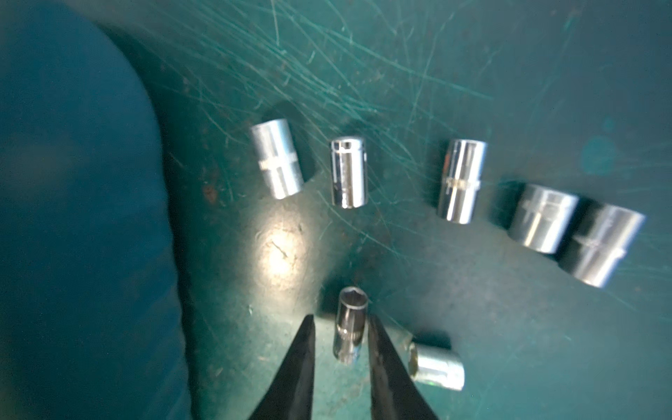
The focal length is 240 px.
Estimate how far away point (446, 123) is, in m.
0.081
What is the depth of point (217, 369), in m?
0.111
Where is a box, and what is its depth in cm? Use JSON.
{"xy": [72, 182], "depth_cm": 5.5}
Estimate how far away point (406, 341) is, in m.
0.103
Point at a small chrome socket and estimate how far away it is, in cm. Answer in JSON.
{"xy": [350, 324], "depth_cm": 9.0}
